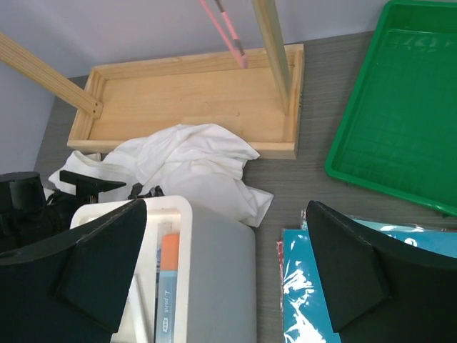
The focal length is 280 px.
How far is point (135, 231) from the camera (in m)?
0.13
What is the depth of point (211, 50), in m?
0.70
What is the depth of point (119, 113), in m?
0.74
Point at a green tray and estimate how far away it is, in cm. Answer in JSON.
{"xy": [394, 148], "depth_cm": 50.5}
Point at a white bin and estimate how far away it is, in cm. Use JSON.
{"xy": [216, 269], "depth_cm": 33.6}
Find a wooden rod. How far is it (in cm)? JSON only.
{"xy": [16, 56], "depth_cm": 55.2}
